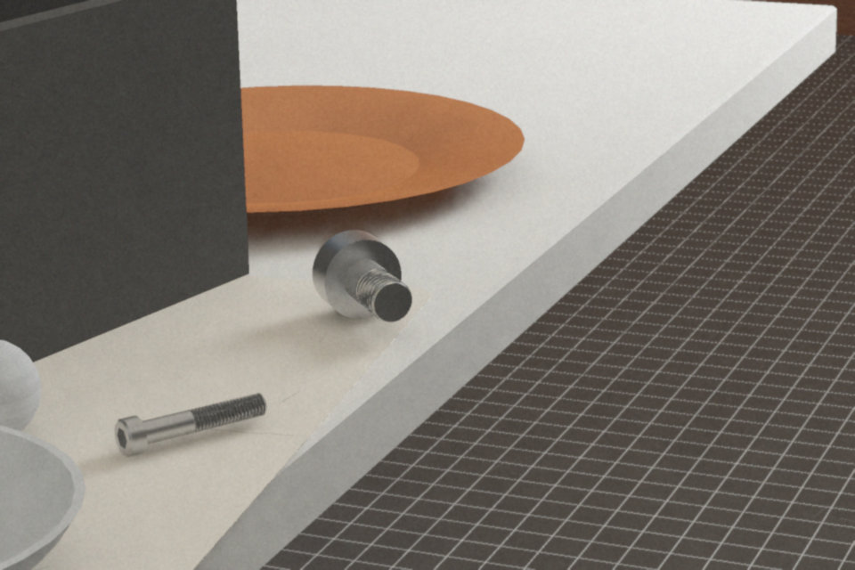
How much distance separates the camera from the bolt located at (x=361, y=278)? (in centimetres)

Roughly 85.3 cm.

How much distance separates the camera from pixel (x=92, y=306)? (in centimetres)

Roughly 85.5 cm.

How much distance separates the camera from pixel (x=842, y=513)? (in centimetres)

Roughly 221.8 cm.

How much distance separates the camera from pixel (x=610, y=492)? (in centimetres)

Roughly 227.6 cm.

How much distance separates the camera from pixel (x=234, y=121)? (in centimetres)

Roughly 90.5 cm.

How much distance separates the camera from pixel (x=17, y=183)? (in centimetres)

Roughly 81.3 cm.

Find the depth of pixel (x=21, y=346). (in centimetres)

The depth is 82.9 cm.

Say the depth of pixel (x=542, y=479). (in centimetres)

It's roughly 231.0 cm from the lens.

